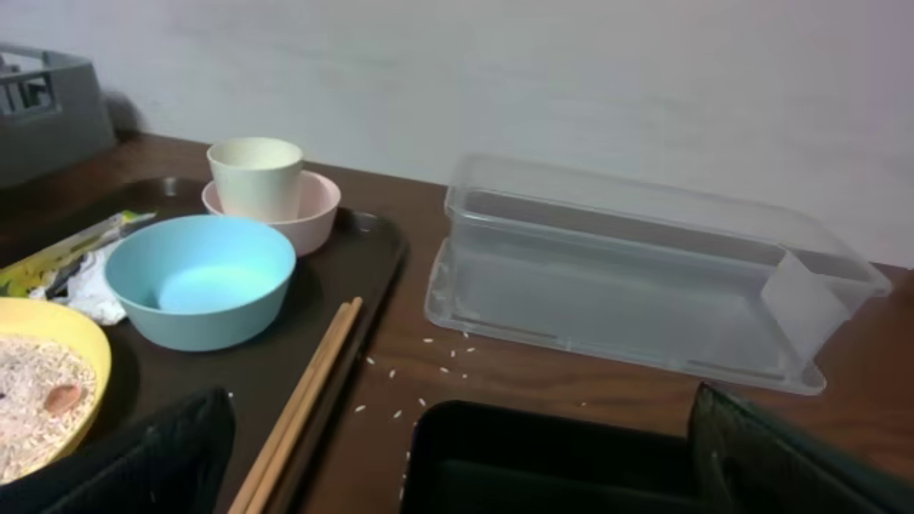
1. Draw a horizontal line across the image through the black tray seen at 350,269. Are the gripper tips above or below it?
Below
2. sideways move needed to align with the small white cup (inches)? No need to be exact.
7 in left
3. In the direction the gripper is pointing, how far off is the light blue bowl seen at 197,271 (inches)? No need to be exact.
Approx. 10 in
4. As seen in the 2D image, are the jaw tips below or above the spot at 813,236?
Below
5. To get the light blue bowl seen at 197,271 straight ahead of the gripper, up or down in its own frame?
Down
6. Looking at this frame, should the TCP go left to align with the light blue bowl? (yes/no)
Yes
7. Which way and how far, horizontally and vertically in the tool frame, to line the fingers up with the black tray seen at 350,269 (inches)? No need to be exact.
4 in left, then 4 in down
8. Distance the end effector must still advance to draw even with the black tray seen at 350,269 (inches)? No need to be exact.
Approx. 12 in
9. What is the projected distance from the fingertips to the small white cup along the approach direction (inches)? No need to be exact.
Approx. 13 in
